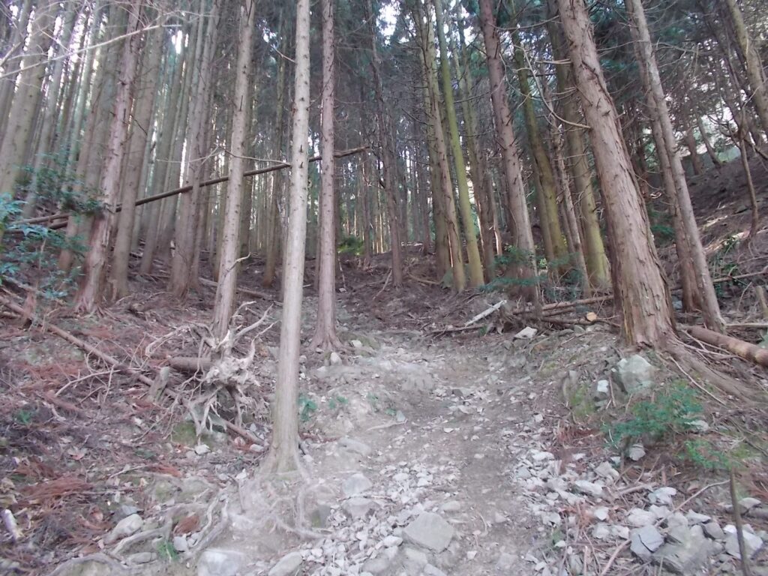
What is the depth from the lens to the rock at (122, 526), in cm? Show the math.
Edge pixels: (105, 540), (142, 518)
Physical span across the view ≈ 20.6 cm
Span in the image = sqrt((142 - 105)^2 + (540 - 518)^2) = 43 px
Focal length ≈ 580 px
Distance from the camera = focal length * physical span / span in the image = 580 * 20.6 / 43 = 277.9 cm
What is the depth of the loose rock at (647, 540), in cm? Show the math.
Edge pixels: (646, 525), (646, 559)
Physical span across the view ≈ 14.9 cm
Span in the image = 559 - 525 = 34 px
Distance from the camera = focal length * physical span / span in the image = 580 * 14.9 / 34 = 254.2 cm
